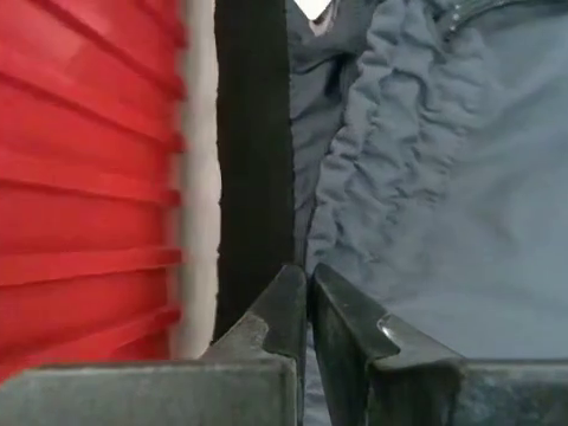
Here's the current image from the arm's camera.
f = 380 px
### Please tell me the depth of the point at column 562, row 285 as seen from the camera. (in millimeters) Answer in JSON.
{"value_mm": 174}

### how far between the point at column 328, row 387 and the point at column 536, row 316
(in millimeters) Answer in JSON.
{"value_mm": 138}

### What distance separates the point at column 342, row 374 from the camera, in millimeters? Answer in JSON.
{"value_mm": 73}

